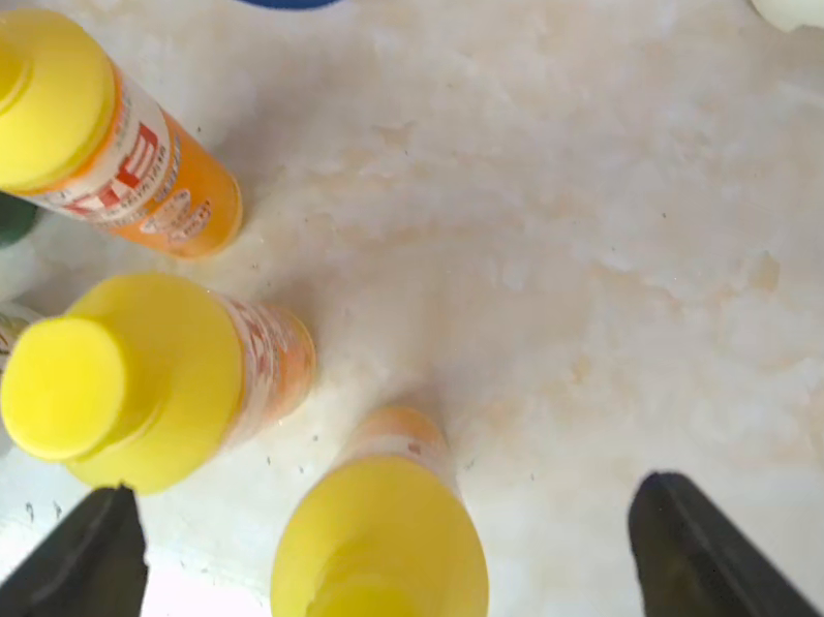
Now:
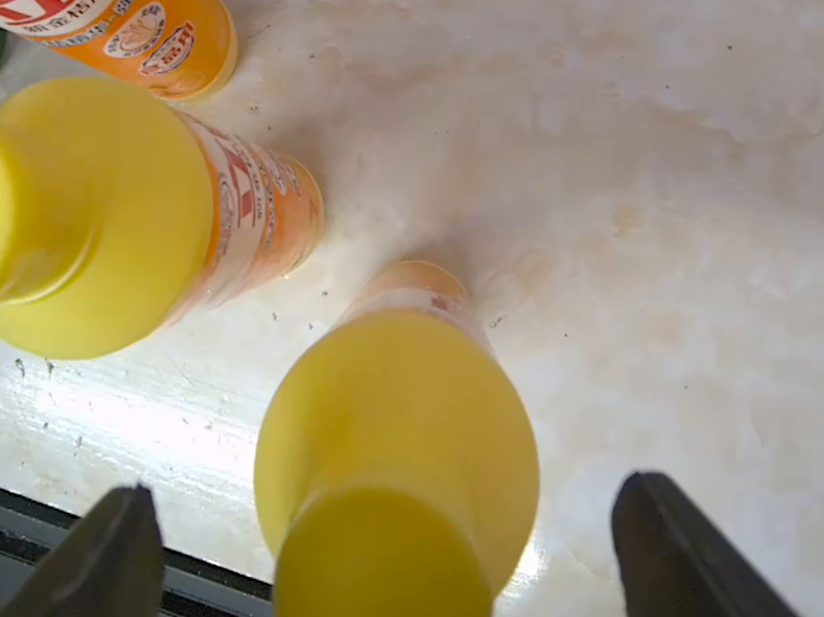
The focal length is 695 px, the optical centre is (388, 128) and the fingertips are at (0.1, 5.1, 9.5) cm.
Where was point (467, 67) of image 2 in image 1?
[442, 231]
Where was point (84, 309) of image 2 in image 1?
[149, 454]
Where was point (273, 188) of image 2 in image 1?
[278, 347]
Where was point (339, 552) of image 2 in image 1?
out of view
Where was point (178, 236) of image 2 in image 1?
[218, 395]
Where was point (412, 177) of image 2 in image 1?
[393, 329]
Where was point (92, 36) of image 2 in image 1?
[134, 219]
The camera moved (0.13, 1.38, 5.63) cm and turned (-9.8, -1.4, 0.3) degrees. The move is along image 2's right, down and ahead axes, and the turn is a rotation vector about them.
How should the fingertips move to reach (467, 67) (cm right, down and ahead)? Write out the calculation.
In image 1: (442, 231)
Lens distortion: small, but non-square pixels can throw off triangulation
Depth by eye ≈ 34.2 cm
Right of the camera ≈ 3.9 cm
Down from the camera ≈ -2.8 cm
From the fingertips = (right, down, depth) - fingertips = (3.9, -2.8, 34.2) - (0.1, 5.1, 9.5) = (3.8, -7.9, 24.7) cm
If I closed now, would that point be between the fingertips? no
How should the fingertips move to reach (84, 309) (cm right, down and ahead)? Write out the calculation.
In image 1: (149, 454)
Lens distortion: small
Without the rotation = (149, 454) rotated by (9.8, 1.4, -0.3) degrees = (183, 318)
Disparity in x = 183 - 84 = 99 px
Pixels from centre = 183 - 388 = -205 px
Depth = (focal length · move right - pixels from centre · move ahead) / disparity = (695 · 0.13 - (-205) · 5.63) / 99 = (90.35 - (-1154.15)) / 99 = 1244.5 / 99 = 12.6 cm
Right of the camera ≈ -5.5 cm
Down from the camera ≈ 3.0 cm
From the fingertips = (right, down, depth) - fingertips = (-5.5, 3.0, 12.6) - (0.1, 5.1, 9.5) = (-5.6, -2.1, 3.1) cm
If I closed now, would that point be between the fingertips? no
